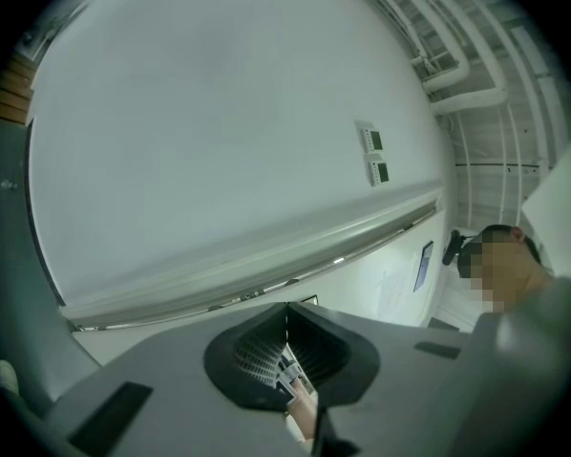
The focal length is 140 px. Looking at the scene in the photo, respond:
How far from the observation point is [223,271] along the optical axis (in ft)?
1.069

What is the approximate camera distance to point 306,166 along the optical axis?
0.366m

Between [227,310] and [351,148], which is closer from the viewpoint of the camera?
[227,310]

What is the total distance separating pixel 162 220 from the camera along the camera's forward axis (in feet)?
0.924

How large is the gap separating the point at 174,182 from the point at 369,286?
2.188 ft

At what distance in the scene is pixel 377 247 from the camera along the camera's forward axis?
0.436 m

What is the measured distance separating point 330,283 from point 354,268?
0.094 m

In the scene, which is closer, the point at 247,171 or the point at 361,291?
the point at 247,171

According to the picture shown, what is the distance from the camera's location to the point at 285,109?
1.063 feet

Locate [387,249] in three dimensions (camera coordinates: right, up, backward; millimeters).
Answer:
(365, -73, -453)

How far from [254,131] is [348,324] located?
0.399 meters

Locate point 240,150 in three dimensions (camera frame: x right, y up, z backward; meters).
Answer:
(-0.108, 0.187, -0.312)

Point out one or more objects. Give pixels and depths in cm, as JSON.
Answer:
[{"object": "plain white wall", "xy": [216, 128], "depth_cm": 28.6}]

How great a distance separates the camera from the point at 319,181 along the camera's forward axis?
0.382 m

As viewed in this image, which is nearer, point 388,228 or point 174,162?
point 174,162

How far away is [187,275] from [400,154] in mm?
848

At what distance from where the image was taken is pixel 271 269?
1.195 ft

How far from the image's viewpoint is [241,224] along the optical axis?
0.338 meters
